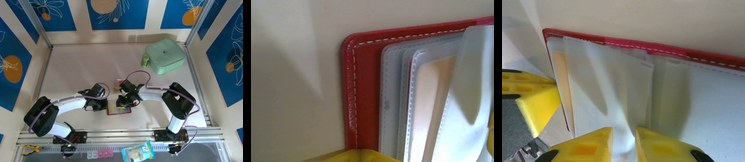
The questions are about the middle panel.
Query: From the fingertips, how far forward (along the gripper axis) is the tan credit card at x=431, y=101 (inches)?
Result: 0.6 in
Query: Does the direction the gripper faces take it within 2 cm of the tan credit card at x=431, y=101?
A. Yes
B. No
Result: B
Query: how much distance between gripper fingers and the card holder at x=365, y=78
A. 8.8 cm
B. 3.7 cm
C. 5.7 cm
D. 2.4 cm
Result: B
